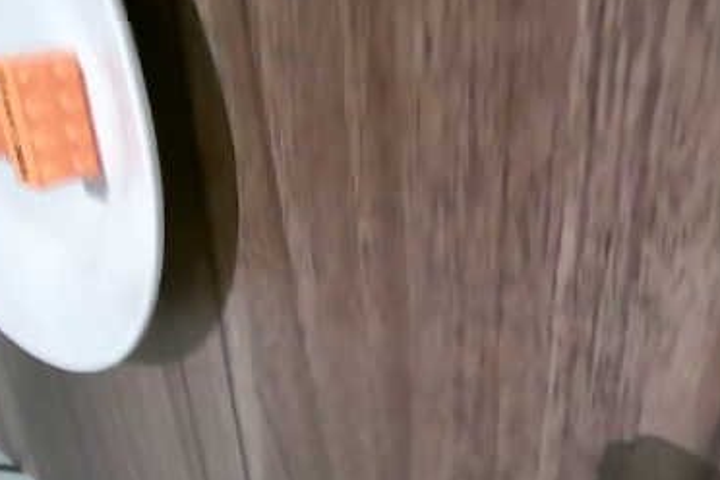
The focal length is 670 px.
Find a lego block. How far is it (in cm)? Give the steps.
Pixel: (49, 132)
Endpoints: (32, 56), (59, 180)
Span in pixels = sqrt((59 - 32)^2 + (180 - 56)^2) = 127 px
Physical span ≈ 3.2 cm
Depth = focal length * physical span / span in pixels = 670 * 3.2 / 127 = 16.9 cm
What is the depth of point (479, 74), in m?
0.127
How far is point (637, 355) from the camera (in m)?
0.129
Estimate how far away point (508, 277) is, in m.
0.141
